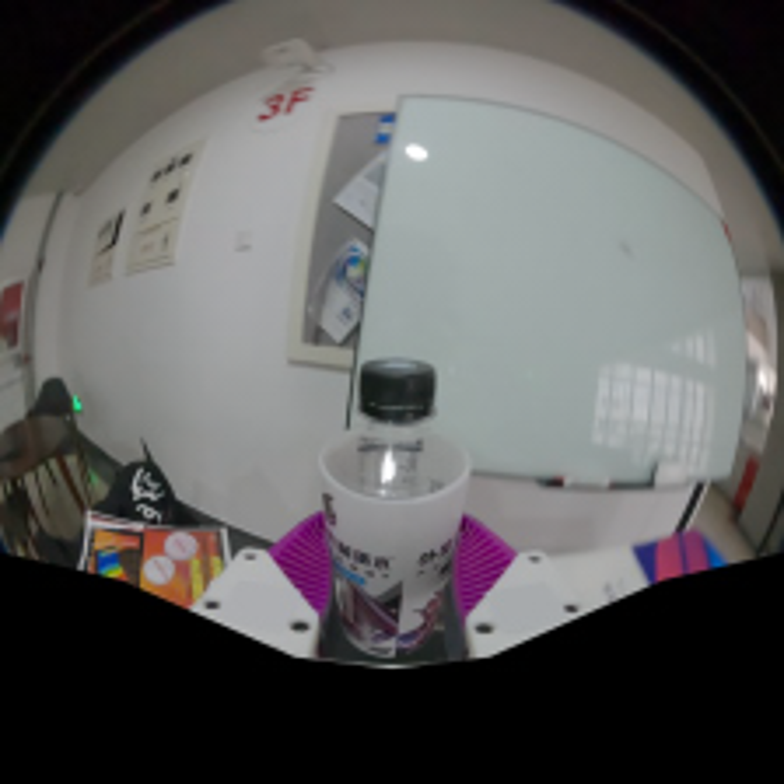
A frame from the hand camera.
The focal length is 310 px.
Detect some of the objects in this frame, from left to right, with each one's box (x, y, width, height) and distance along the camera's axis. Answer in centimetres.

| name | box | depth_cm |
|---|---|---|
| bulletin board | [287, 108, 105, 260] | 83.6 |
| glass whiteboard | [357, 98, 389, 385] | 49.5 |

